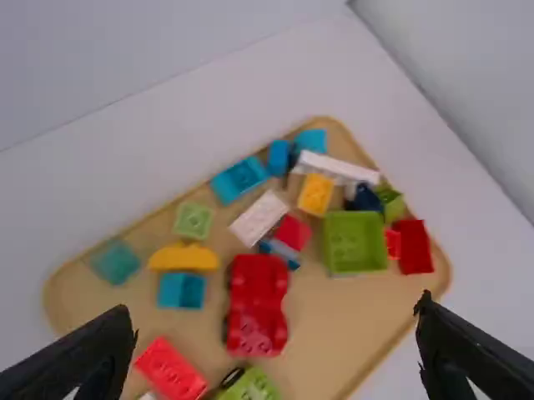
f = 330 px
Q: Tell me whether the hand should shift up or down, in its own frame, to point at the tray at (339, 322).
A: The gripper should go down.
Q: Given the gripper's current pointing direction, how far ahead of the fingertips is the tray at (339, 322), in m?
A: Close to 0.190 m.
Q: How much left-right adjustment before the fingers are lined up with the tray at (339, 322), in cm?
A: It's 7.0 cm right.
